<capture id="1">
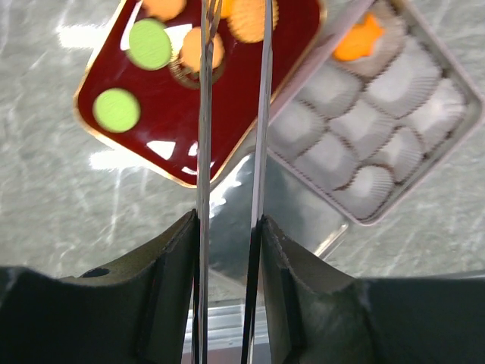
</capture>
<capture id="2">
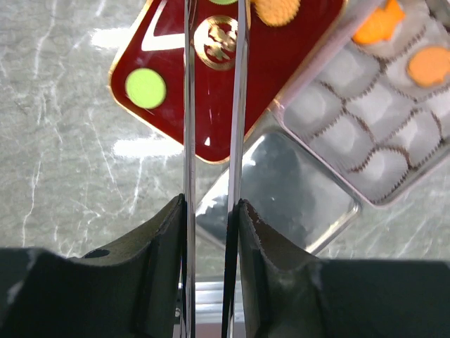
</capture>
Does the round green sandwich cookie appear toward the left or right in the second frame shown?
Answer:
left
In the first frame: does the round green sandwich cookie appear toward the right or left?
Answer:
left
